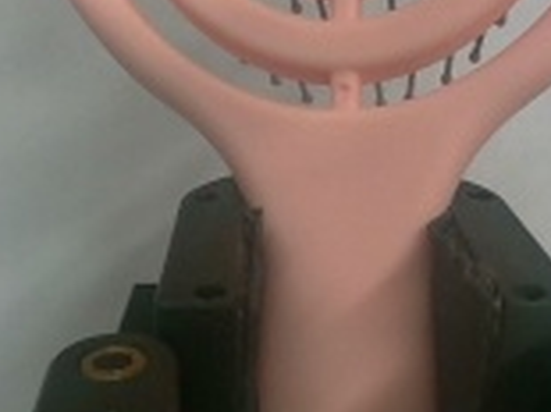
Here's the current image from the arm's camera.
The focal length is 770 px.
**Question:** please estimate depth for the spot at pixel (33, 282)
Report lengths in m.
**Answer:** 0.163 metres or so.

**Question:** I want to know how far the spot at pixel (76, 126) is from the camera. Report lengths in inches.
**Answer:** Its depth is about 6.8 inches.

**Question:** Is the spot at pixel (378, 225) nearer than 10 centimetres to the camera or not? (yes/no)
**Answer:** yes

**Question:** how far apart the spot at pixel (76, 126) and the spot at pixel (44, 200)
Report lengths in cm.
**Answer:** Looks like 1.8 centimetres.

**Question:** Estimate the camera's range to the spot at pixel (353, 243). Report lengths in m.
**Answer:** I'd say 0.079 metres.

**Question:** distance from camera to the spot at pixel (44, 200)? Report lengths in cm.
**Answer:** The camera is 16.8 centimetres from the spot at pixel (44, 200).

